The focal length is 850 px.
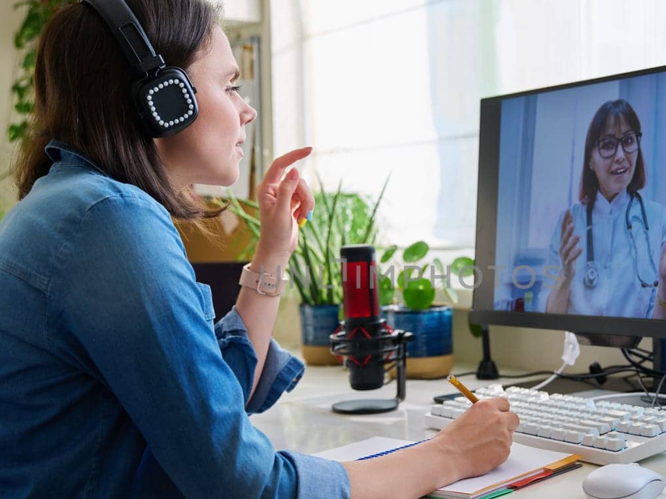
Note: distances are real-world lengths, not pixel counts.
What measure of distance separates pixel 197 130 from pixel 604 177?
1.91 ft

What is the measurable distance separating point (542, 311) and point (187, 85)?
0.65 m

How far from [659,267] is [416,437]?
40cm

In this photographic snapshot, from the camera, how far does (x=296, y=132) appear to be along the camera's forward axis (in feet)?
8.21

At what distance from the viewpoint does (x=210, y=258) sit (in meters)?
2.52

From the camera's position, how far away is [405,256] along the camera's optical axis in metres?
1.70

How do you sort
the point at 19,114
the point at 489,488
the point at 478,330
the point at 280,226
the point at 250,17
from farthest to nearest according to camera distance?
the point at 19,114, the point at 250,17, the point at 478,330, the point at 280,226, the point at 489,488

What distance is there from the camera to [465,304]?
1.76 meters

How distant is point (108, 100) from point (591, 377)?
90 centimetres

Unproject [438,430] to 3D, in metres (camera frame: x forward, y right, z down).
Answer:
(1.14, 0.14, 0.25)

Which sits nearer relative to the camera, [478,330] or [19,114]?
[478,330]

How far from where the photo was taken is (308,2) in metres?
2.46

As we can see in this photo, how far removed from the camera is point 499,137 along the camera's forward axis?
1.36 metres

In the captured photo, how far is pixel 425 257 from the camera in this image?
1.93m

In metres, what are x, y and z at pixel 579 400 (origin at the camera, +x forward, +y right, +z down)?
(1.09, 0.33, 0.20)

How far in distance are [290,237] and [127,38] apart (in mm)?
450

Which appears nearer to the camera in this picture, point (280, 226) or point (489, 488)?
point (489, 488)

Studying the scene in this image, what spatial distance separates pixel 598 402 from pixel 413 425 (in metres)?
0.26

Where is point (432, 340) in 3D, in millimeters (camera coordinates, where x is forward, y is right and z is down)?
(1616, 193, 176)

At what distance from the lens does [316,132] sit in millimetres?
2464

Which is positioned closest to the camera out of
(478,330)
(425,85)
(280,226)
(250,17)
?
(280,226)

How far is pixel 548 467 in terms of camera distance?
0.89m
